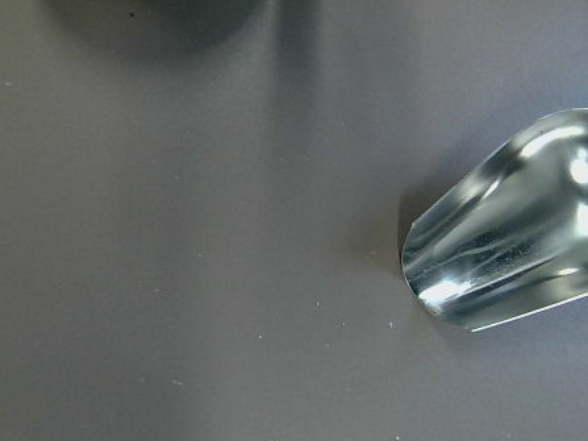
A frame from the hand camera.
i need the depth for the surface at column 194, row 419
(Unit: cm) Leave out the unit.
33.4

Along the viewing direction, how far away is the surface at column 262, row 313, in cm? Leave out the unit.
34.4

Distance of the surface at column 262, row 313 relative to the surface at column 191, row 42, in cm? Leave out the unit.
16.4

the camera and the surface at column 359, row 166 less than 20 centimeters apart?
No

